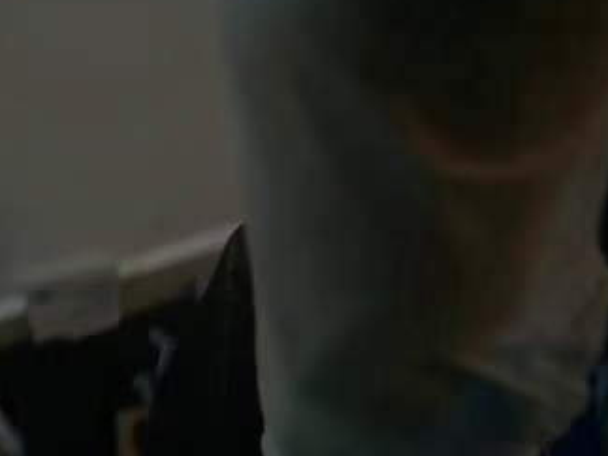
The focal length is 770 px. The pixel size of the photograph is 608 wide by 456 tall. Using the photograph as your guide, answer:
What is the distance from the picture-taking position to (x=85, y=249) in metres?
0.635

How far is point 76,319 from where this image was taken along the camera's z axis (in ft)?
2.294

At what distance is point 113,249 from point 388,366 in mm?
618

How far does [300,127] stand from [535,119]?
0.050 feet

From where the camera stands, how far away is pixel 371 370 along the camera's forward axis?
0.191 ft

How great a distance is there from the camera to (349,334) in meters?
0.058

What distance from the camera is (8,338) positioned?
687 mm

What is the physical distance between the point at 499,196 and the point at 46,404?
688 millimetres

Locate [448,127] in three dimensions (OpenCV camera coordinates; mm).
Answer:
(9, -6, 49)

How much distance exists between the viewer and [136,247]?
0.662 m

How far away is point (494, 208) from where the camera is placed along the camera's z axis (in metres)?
0.052

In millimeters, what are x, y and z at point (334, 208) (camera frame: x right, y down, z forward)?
(2, -1, 54)

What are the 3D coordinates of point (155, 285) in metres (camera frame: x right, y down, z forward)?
(-0.141, 0.052, 0.713)

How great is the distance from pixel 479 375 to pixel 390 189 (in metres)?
0.017

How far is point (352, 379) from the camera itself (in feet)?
0.195

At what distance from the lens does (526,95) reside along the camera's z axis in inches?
1.88

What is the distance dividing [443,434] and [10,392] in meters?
0.693

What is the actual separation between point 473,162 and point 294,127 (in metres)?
0.012
